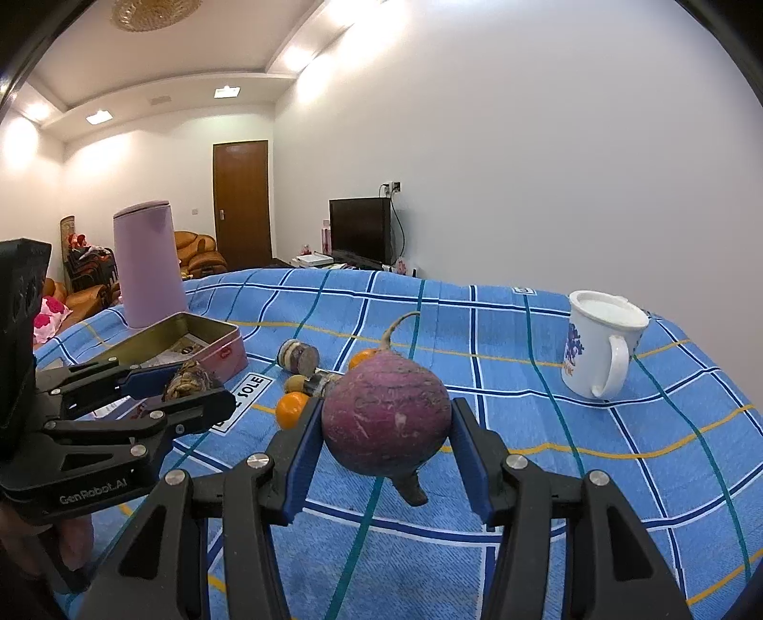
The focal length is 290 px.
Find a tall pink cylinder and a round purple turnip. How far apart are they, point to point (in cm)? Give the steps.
Tall pink cylinder: at (144, 233), depth ~ 34.5 cm
Round purple turnip: at (385, 418), depth ~ 9.0 cm
Offset across the image ~ 44.1 cm
Depth offset = 34.5 - 9.0 = 25.5 cm
Distance = sqrt(offset across the image**2 + depth offset**2) = sqrt(44.1**2 + 25.5**2) = 50.9 cm
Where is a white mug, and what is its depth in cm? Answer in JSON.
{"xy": [605, 330], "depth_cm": 22.1}
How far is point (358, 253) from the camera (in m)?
2.09
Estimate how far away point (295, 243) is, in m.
3.47
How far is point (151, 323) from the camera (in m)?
0.40
